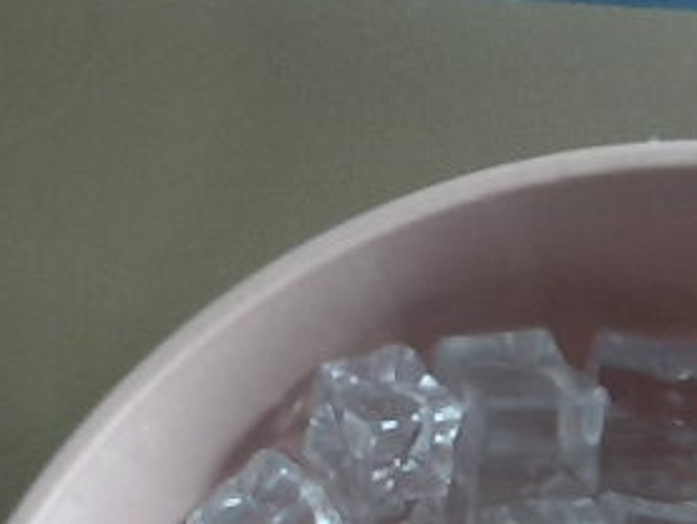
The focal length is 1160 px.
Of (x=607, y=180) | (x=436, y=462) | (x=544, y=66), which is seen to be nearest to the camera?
(x=607, y=180)

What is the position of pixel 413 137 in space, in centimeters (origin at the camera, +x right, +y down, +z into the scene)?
(1.4, -2.7, 25.1)

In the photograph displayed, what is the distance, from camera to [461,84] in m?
0.253

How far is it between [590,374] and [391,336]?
0.120ft

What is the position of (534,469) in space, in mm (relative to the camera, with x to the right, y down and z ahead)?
(30, 34, 187)

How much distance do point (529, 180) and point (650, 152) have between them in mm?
15

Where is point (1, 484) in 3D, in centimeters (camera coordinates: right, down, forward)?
(-7.3, 4.7, 24.5)

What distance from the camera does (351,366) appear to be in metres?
0.185

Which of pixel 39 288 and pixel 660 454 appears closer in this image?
pixel 660 454

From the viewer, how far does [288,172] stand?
0.252 m

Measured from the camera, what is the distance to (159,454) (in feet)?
0.539

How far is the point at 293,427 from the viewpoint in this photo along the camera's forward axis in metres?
0.187

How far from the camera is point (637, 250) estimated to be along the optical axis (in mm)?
171

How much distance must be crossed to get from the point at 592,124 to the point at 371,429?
0.097 metres

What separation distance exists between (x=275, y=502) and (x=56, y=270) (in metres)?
0.091

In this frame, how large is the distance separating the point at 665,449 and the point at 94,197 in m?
0.133

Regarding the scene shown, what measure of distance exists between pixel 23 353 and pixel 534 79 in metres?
0.124

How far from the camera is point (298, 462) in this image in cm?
18.8

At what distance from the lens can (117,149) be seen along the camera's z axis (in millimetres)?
256

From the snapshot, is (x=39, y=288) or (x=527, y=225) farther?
(x=39, y=288)

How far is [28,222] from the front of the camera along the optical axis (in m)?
0.254

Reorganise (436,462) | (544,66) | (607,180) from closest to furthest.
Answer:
(607,180), (436,462), (544,66)

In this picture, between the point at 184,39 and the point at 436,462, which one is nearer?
the point at 436,462
